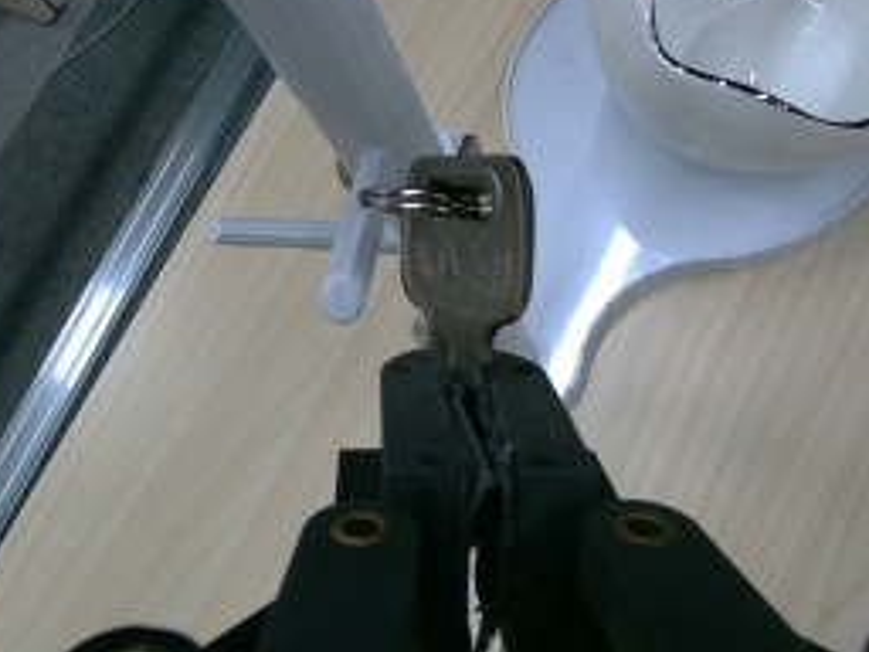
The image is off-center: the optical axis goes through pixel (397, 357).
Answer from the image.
Query: Report x, y, z in mm for the silver key, relative to the camera, with axes x forward, y left, z up.
Result: (108, -10, 16)
